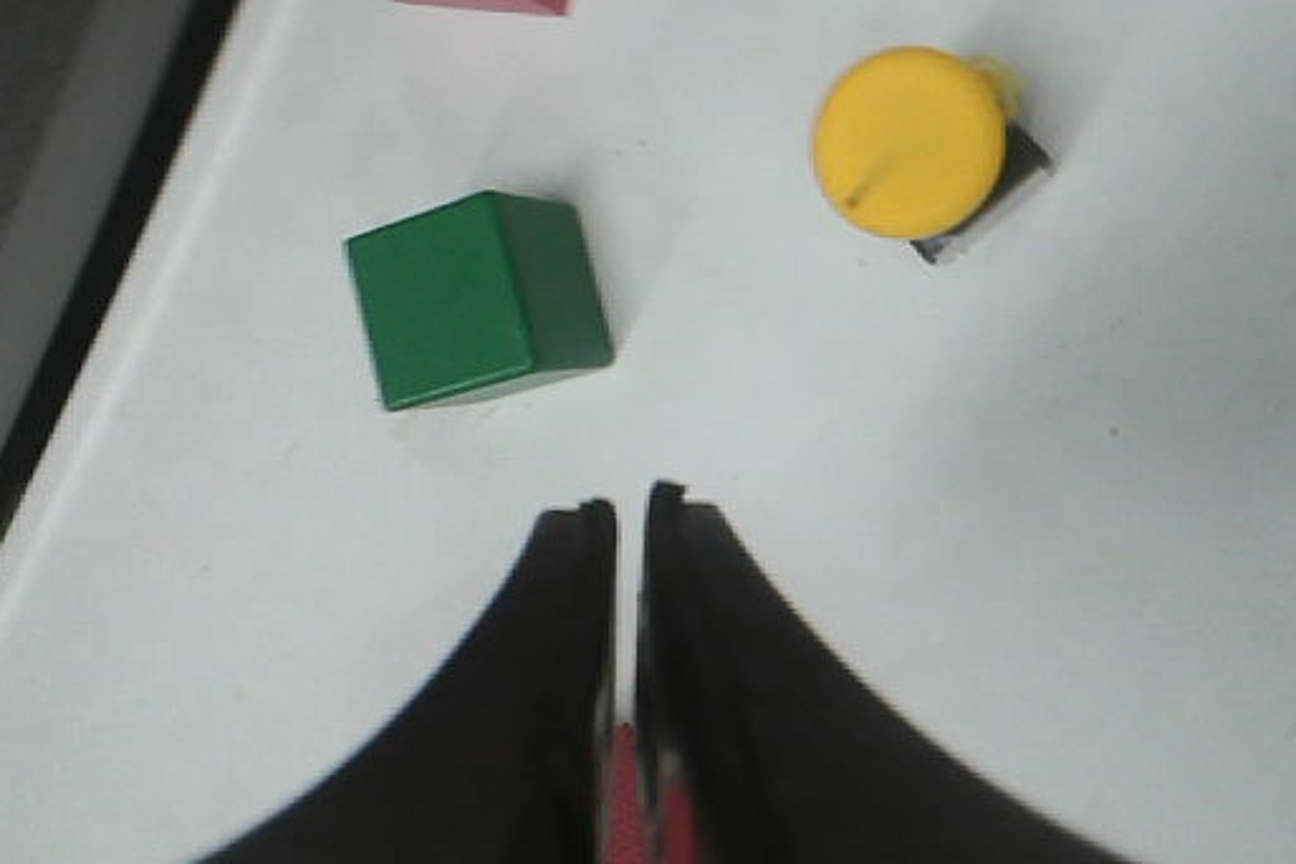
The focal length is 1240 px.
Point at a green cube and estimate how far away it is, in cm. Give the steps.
Pixel: (478, 296)
Edge pixels: (365, 324), (588, 268)
Apparent span = √((588 − 365)² + (324 − 268)²) = 230 px
Actual span ≈ 6.3 cm
Distance from the camera = focal length × actual span / apparent span = 1240 × 6.3 / 230 = 34.0 cm
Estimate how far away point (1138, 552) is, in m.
0.293
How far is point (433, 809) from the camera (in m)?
0.065
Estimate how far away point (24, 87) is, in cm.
35.3
